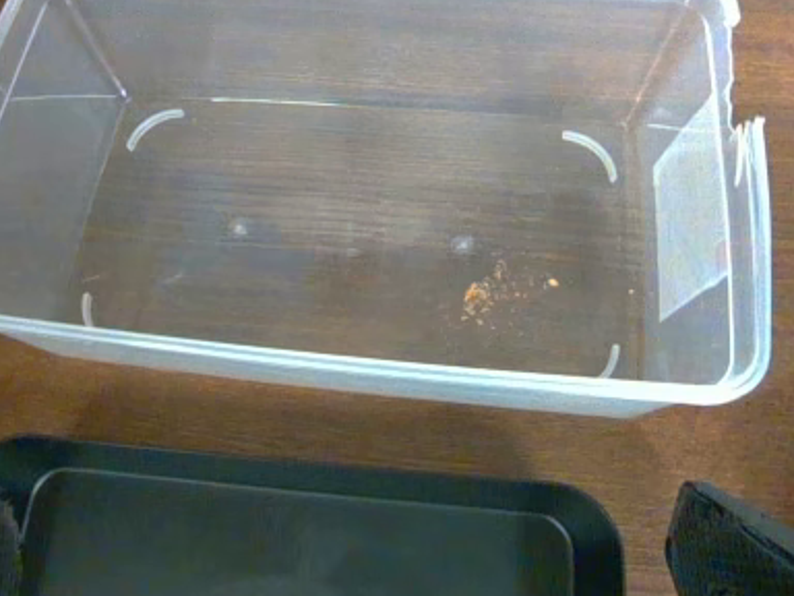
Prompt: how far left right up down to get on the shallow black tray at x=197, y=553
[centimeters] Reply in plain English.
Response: 6.9 cm to the left and 16.9 cm down to line up with the shallow black tray at x=197, y=553.

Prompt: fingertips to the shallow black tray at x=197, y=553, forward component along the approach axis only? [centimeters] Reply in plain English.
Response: 14.6 cm ahead.

